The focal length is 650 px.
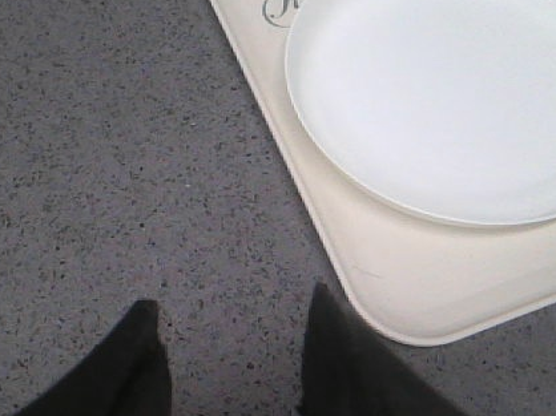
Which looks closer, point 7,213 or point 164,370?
point 164,370

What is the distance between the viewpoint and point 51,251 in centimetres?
30.4

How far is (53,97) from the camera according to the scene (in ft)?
1.137

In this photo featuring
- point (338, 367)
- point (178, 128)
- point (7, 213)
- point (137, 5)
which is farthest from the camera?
point (137, 5)

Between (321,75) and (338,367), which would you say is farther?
(321,75)

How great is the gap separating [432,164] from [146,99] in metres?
0.153

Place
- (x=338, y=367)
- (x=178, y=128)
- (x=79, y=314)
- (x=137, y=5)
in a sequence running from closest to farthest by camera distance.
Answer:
(x=338, y=367)
(x=79, y=314)
(x=178, y=128)
(x=137, y=5)

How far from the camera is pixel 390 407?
8.4 cm

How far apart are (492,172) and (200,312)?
159 millimetres

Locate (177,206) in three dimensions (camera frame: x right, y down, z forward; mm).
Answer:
(-49, -1, 317)

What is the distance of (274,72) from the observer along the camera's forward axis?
1.168 feet

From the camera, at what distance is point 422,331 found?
0.953 ft

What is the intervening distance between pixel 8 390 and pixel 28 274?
5.2cm

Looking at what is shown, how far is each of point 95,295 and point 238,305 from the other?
0.215 feet

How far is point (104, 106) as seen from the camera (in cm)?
34.4

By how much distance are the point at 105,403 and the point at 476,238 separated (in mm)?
258

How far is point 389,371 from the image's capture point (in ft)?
0.312

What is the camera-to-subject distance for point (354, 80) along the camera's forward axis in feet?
1.159

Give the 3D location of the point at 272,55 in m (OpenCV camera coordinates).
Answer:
(-0.003, -0.085, 0.362)

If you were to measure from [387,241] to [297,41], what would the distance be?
119mm

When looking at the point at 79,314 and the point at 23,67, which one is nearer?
the point at 79,314

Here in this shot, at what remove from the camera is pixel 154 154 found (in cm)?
33.1

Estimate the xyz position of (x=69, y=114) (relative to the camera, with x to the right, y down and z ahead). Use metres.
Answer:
(-0.111, -0.049, 0.341)
